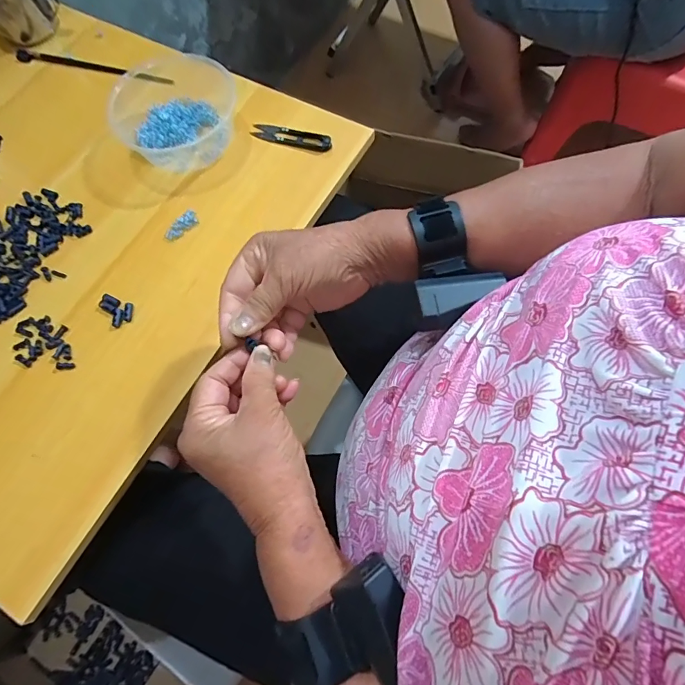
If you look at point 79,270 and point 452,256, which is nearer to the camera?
point 452,256

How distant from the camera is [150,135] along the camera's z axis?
19.71 inches

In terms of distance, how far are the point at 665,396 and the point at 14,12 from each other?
823 millimetres

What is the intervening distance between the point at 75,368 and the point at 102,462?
0.332 ft

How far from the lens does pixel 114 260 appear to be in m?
0.462

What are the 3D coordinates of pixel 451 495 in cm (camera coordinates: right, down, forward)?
(5.4, 7.7, 21.1)

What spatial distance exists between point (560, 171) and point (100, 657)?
1.025 m

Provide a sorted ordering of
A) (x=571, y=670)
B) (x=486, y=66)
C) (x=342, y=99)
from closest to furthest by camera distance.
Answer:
(x=571, y=670), (x=486, y=66), (x=342, y=99)

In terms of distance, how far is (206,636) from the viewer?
39.0cm

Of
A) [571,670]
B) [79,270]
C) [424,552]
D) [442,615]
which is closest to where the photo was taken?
[571,670]

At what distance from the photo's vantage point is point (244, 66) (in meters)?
1.065

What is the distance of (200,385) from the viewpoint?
11.57 inches

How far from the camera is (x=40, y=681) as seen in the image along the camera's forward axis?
2.436 ft

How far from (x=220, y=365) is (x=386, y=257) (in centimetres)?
14.4

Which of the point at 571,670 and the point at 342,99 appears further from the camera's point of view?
the point at 342,99

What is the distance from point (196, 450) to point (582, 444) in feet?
0.710

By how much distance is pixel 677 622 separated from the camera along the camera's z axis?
0.121 m

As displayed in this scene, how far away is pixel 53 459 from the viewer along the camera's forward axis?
39.4cm

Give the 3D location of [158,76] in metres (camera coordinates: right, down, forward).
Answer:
(-0.241, -0.350, 0.553)

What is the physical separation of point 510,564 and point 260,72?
129.2cm

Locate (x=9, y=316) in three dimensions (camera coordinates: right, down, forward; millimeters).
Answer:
(-351, -27, 444)

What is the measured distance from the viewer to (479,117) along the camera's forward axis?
1.168 m
